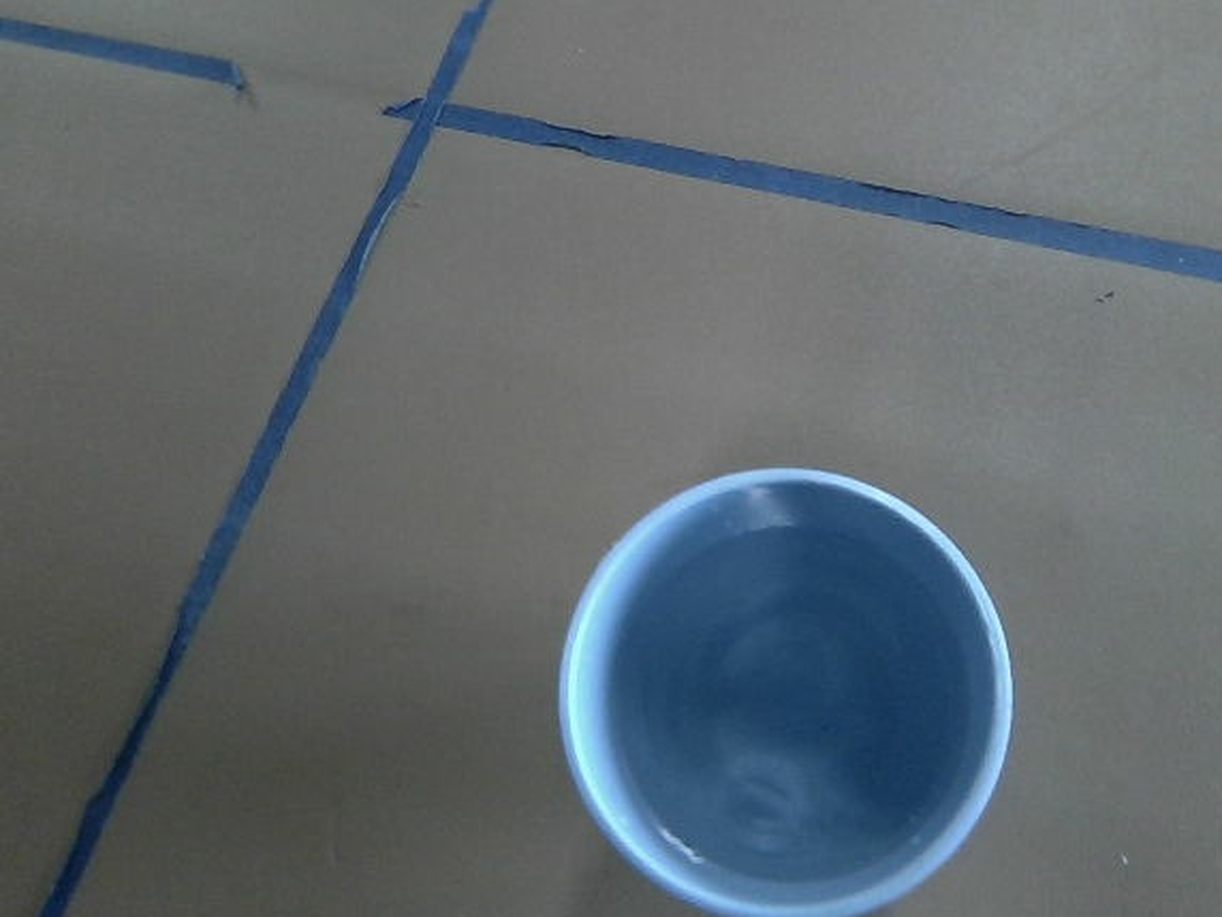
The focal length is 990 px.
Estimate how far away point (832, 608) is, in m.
0.25
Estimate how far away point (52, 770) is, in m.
0.30
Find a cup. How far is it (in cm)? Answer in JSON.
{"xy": [785, 672], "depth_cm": 25.9}
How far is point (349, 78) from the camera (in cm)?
37.1
